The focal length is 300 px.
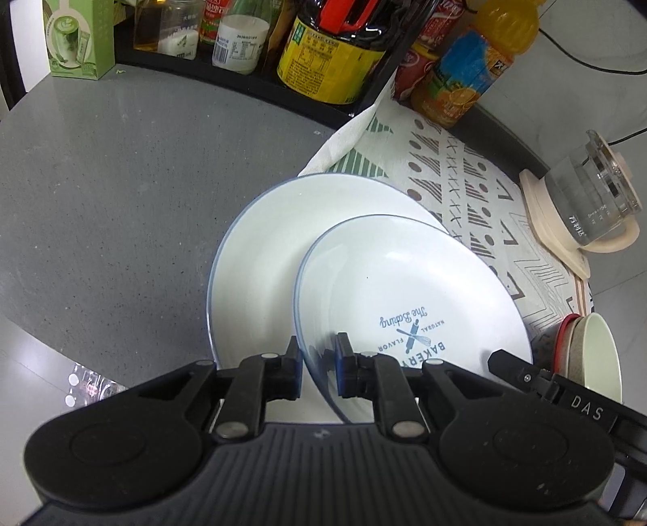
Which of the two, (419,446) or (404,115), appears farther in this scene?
(404,115)

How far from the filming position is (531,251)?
366 millimetres

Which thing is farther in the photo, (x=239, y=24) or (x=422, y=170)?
(x=422, y=170)

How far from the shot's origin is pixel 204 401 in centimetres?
7.5

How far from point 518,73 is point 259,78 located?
40.4 centimetres

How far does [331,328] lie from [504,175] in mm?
419

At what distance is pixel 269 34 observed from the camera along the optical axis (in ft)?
0.812

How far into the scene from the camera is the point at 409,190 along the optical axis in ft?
0.979

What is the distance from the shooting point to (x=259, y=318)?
0.160 metres

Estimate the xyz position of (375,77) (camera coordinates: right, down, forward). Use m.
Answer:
(0.055, -0.189, 0.253)

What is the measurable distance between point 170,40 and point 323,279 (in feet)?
1.003

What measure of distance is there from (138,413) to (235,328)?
9.0cm

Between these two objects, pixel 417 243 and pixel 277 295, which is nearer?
pixel 277 295

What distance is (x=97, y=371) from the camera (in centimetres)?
14.3

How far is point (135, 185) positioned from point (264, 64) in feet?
0.657

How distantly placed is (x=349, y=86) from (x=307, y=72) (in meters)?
0.044

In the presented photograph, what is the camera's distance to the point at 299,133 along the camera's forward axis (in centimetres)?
27.9

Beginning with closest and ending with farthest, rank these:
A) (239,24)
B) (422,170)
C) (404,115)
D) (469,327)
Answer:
(469,327)
(239,24)
(422,170)
(404,115)

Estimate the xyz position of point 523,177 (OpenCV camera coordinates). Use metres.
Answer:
(0.359, -0.159, 0.423)

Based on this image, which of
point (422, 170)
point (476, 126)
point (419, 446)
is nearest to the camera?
point (419, 446)

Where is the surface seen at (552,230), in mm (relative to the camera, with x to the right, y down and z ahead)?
(375, -60, 373)

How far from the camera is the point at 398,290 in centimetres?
19.5

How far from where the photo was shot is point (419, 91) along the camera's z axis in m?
0.361
